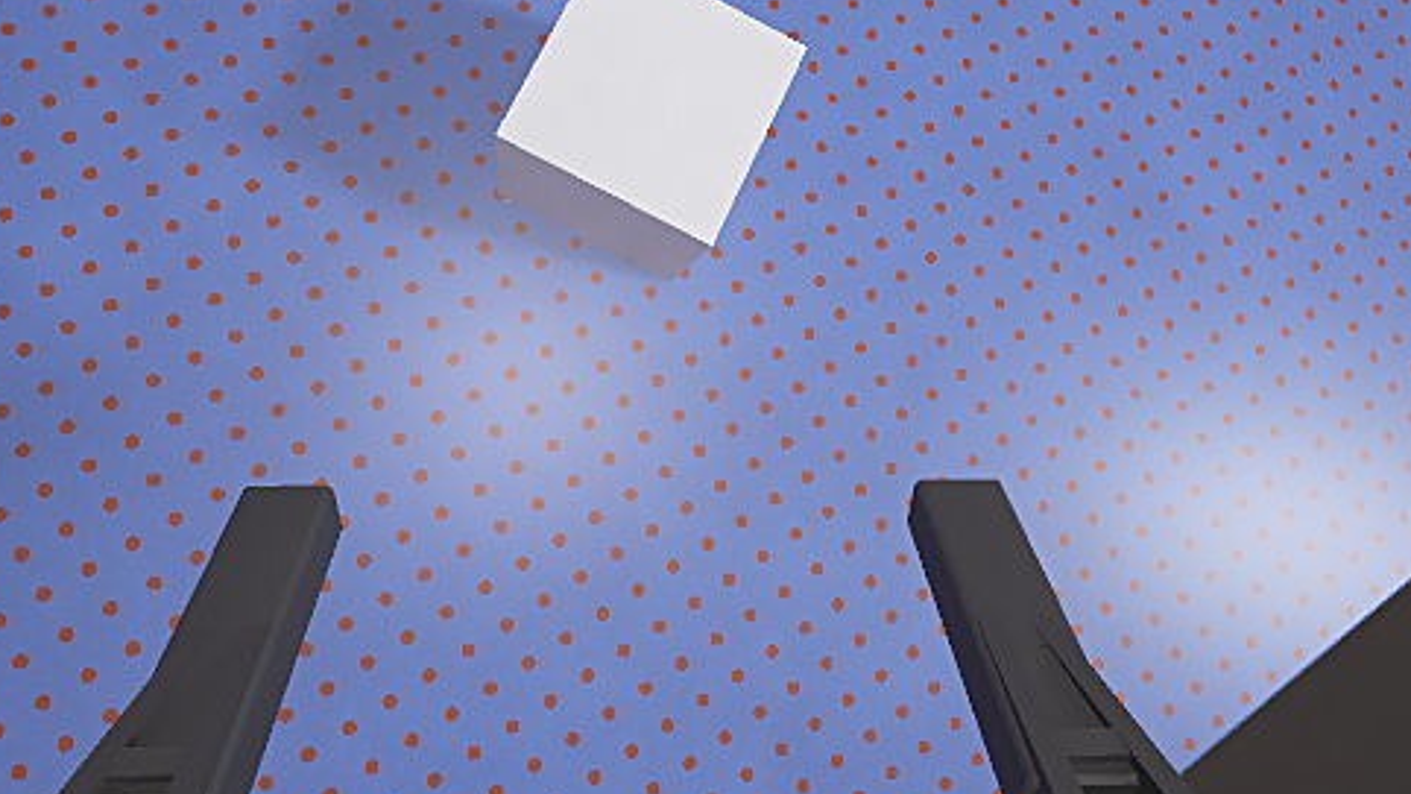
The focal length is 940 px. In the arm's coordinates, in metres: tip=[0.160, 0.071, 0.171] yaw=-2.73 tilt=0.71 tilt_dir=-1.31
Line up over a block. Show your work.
Block: at (642, 112)
Going straight down, the gripper lands at: (570, 469)
Offset right in the image ≈ 0.010 m
Offset up in the image ≈ 0.062 m
Image right, in the arm's axes = (cos(yaw), sin(yaw)) = (cos(-2.73), sin(-2.73)) = (-0.916, -0.400)
Image up, in the arm's axes = (-sin(yaw), cos(yaw)) = (0.400, -0.916)
Move = offset right × image right + offset up × image up = 0.010 × (-0.916, -0.400) + 0.062 × (0.400, -0.916) = (0.016, -0.061) m
Goal = tip + move = (0.160, 0.071) + (0.016, -0.061) = (0.176, 0.010) m
Length of the move = √(0.016² + (-0.061)²) = 0.063 m
Lined up before moving (within 0.02 m)? 0.063 ≥ 0.02, so no
